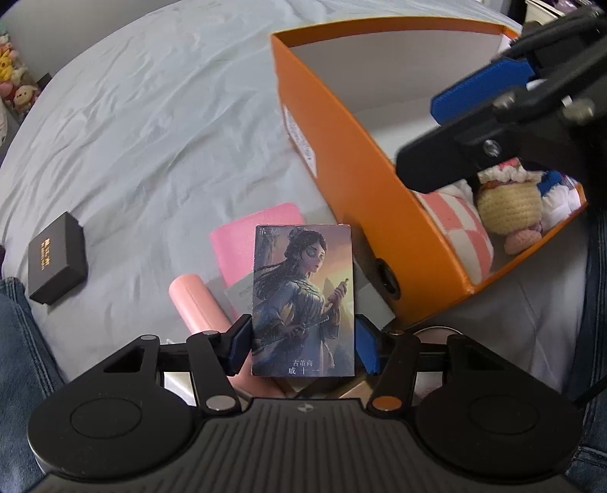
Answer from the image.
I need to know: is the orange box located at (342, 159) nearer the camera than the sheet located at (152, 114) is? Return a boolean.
True
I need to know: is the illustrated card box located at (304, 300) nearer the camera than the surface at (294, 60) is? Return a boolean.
True
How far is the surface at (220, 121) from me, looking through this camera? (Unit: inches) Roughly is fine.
12 in.
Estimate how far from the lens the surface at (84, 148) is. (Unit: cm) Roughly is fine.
33 cm.
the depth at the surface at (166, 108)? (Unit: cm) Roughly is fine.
33 cm.
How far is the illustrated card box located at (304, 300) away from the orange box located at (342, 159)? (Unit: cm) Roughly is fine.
9 cm.
